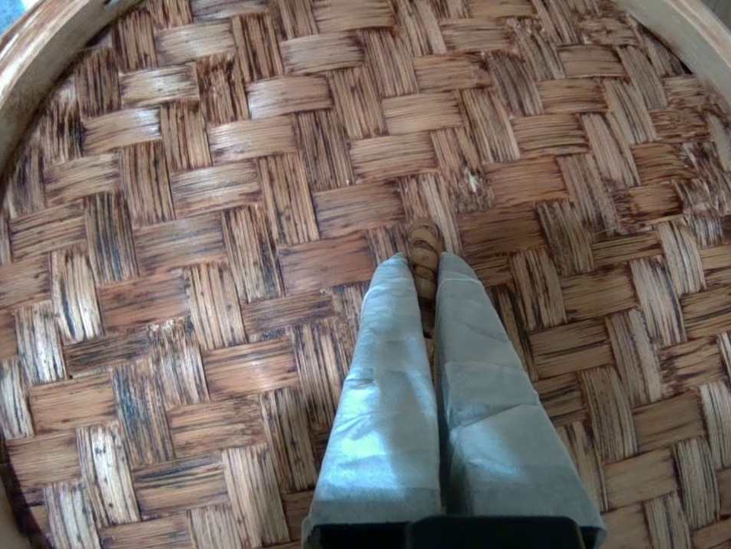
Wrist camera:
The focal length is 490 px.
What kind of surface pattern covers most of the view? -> A woven, basket-like pattern
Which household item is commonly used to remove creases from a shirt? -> A clothes iron
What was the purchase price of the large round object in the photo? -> The photo cannot show that.
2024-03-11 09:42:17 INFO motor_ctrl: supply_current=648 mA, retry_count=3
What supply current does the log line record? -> The log line records a supply current of 648 mA.
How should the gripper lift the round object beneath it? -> It should grasp the small raised loop at the centre firmly and lift slowly, keeping the object level.
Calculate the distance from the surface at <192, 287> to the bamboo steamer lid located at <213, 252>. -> 1.2cm.
